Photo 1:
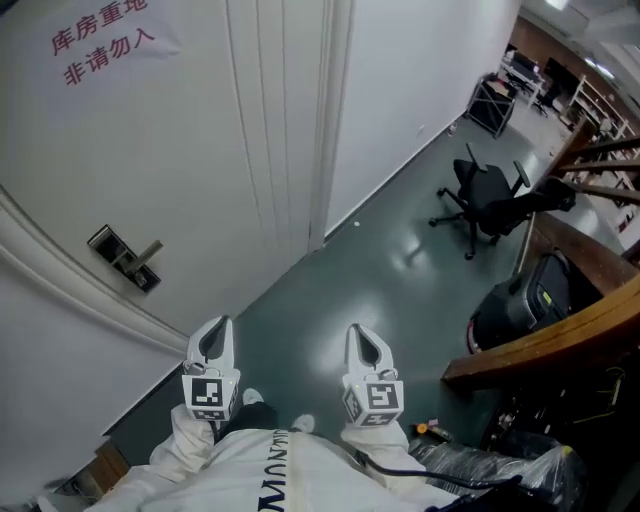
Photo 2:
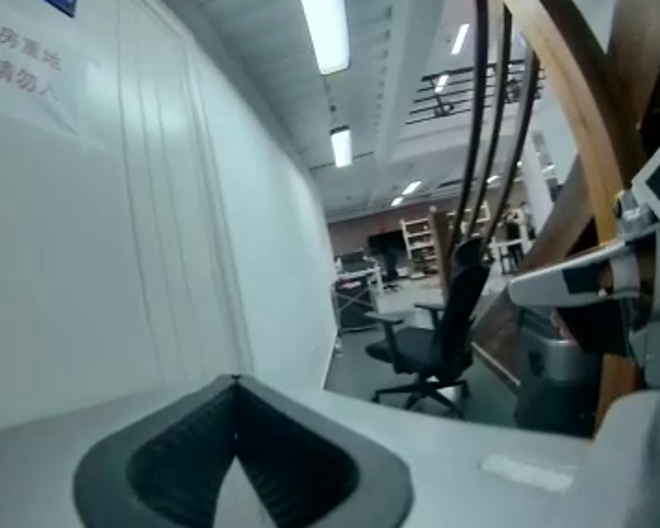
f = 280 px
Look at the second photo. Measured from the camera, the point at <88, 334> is 0.31 m away.
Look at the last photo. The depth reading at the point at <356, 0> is 1.31 m.
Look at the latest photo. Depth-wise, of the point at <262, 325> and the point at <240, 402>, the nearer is the point at <240, 402>.
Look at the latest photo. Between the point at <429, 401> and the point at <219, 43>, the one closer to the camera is the point at <219, 43>.
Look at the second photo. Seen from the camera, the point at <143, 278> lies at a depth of 0.46 m.
